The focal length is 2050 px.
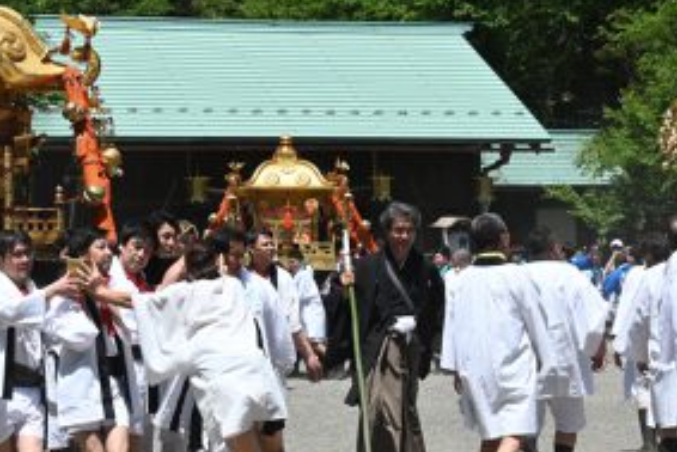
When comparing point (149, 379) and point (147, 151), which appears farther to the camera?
point (147, 151)

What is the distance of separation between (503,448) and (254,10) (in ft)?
110

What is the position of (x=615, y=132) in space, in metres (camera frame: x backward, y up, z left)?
(-33.44, 1.53, -4.55)

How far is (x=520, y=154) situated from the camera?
122 ft

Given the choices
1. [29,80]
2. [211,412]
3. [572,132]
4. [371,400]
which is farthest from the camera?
[572,132]

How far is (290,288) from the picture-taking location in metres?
19.0

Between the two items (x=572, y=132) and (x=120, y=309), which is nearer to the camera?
(x=120, y=309)

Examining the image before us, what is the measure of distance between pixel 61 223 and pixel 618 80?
2653 cm

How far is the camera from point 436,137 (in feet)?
103

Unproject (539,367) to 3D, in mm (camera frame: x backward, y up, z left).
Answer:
(-12394, -856, -1218)

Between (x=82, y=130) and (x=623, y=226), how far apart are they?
19.3m

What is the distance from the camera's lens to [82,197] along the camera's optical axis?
15498 millimetres

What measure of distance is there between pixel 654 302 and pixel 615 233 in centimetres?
2119

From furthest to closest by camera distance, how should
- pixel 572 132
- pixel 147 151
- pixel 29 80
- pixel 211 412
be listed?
1. pixel 572 132
2. pixel 147 151
3. pixel 29 80
4. pixel 211 412

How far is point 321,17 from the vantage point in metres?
41.5

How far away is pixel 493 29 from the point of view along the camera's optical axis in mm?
39417

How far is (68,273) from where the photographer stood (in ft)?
34.1

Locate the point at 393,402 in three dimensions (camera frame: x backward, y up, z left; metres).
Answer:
(-12.11, -1.05, -0.33)

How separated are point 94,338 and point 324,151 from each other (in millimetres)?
21775

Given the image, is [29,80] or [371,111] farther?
[371,111]

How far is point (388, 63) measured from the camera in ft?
113

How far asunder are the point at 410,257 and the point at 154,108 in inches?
773

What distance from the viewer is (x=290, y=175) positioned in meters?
27.0
